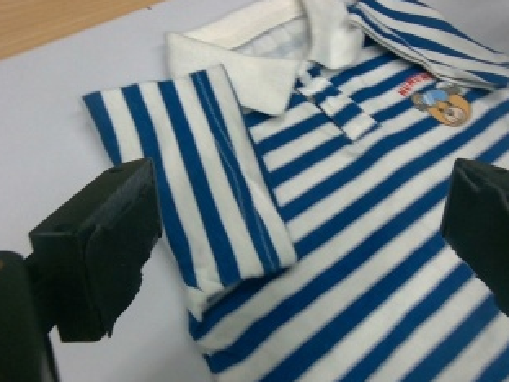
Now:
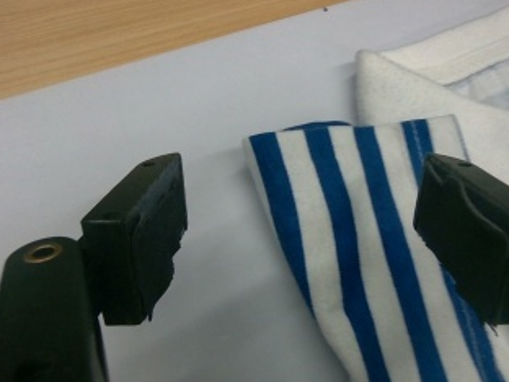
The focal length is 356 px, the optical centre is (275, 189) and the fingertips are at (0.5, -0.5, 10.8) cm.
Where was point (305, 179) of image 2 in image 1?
[123, 119]
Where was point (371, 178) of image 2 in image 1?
[173, 117]
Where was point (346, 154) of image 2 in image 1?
[152, 100]
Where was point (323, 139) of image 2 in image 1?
[135, 91]
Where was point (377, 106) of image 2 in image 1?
[178, 68]
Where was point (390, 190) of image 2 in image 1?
[188, 124]
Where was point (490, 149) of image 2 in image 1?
[259, 84]
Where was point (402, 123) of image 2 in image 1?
[190, 74]
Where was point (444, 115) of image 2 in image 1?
[216, 64]
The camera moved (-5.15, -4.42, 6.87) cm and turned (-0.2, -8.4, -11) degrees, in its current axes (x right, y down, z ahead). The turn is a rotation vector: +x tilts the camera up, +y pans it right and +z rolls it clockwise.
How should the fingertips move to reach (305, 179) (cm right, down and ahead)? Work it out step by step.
Match in image 1: (123, 119)
Lens distortion: small
With the camera's turn undone = (123, 119) rotated by (0.2, 8.4, 11) degrees = (196, 99)
Shift in x = 196 - 305 = -109 px
Pixels from centre = 196 - 275 = -79 px
Depth = (focal length * move right - pixels from centre * move ahead) / shift = (356 * (-5.15) - (-79) * 6.87) / (-109) = (-1833.4 - (-542.73)) / (-109) = -1290.67 / (-109) = 11.8 cm
Right of the camera = (x - centre x) * depth / focal length = (305 - 275) * 11.8 / 356 = 1.0 cm
Down from the camera = (y - centre y) * depth / focal length = (179 - 189) * 11.8 / 356 = -0.3 cm
From the fingertips = (right, down, depth) - fingertips = (1.0, -0.3, 11.8) - (0.5, -0.5, 10.8) = (0.5, 0.2, 1.0) cm
Between the fingers? maybe
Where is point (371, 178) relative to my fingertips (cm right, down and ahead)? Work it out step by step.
Match in image 1: (173, 117)
Lens distortion: small
With the camera's turn undone = (173, 117) rotated by (0.2, 8.4, 11) degrees = (242, 105)
Shift in x = 242 - 371 = -129 px
Pixels from centre = 242 - 275 = -33 px
Depth = (focal length * move right - pixels from centre * move ahead) / shift = (356 * (-5.15) - (-33) * 6.87) / (-129) = (-1833.4 - (-226.71)) / (-129) = -1606.69 / (-129) = 12.5 cm
Right of the camera = (x - centre x) * depth / focal length = (371 - 275) * 12.5 / 356 = 3.4 cm
Down from the camera = (y - centre y) * depth / focal length = (178 - 189) * 12.5 / 356 = -0.4 cm
From the fingertips = (right, down, depth) - fingertips = (3.4, -0.4, 12.5) - (0.5, -0.5, 10.8) = (2.9, 0.1, 1.7) cm
Between the fingers? no
